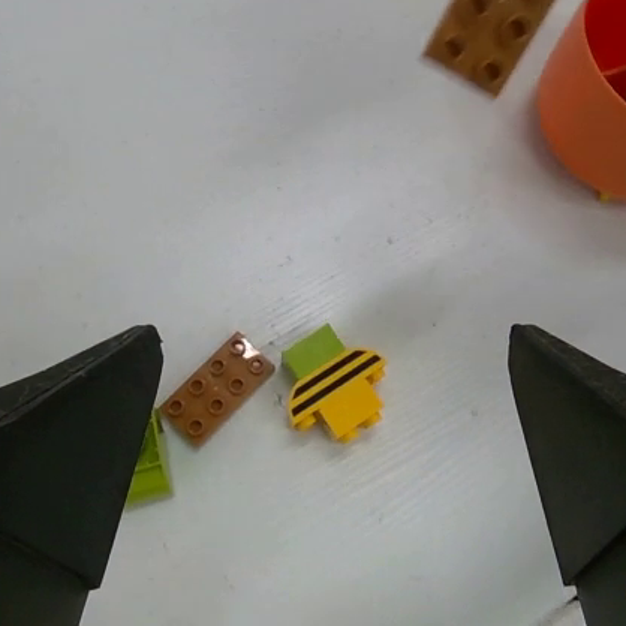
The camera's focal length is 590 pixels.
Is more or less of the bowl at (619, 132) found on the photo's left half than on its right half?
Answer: less
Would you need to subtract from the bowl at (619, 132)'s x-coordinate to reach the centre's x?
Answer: yes
